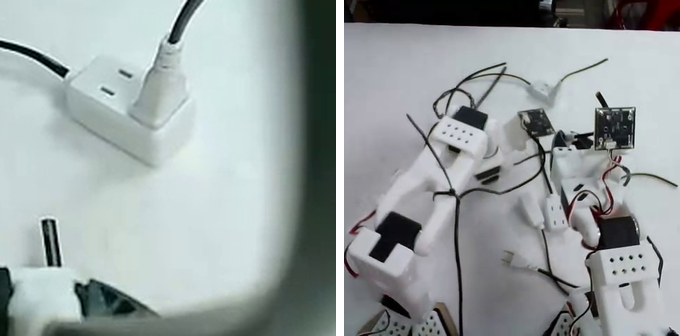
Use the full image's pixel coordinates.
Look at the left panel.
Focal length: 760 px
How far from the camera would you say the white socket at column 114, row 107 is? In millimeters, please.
311
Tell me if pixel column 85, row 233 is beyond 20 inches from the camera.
no
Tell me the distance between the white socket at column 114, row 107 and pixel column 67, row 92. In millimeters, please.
24
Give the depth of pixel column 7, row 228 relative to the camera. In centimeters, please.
29.4
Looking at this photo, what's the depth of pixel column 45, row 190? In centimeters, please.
30.5
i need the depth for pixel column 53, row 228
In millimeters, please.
292
